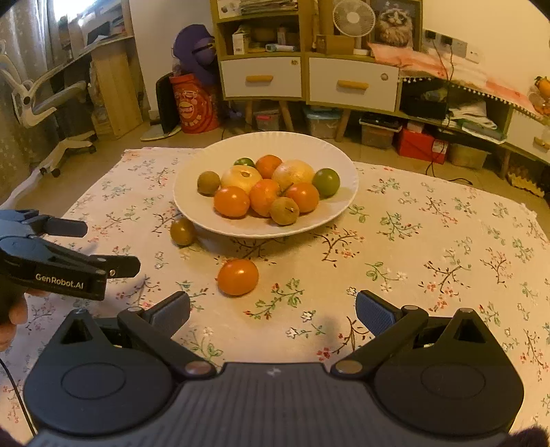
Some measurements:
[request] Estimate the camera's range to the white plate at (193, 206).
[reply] 256 millimeters
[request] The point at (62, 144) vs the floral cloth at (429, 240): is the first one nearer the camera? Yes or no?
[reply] no
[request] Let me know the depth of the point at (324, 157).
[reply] 315 millimeters
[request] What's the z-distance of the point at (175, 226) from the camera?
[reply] 258 millimeters
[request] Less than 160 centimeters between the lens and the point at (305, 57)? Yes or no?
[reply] yes
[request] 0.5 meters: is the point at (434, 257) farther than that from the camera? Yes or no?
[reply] no
